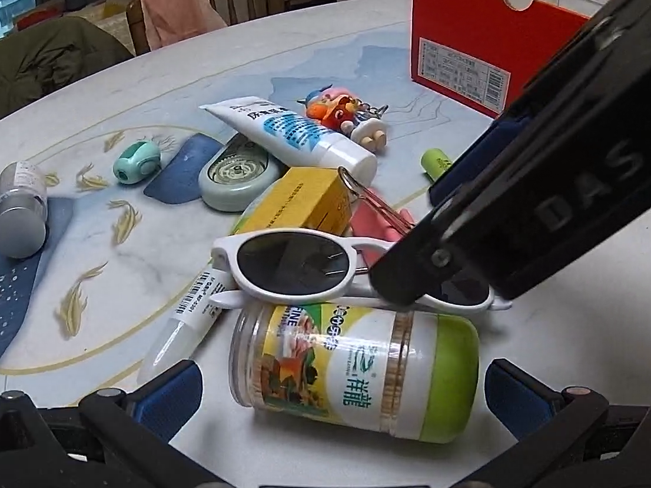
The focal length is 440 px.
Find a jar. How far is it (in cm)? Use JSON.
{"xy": [399, 375], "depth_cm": 12.7}
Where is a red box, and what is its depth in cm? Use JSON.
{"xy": [484, 27], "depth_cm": 29.6}
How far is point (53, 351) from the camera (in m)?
0.18
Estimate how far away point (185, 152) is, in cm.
31.1
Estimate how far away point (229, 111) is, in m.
0.26
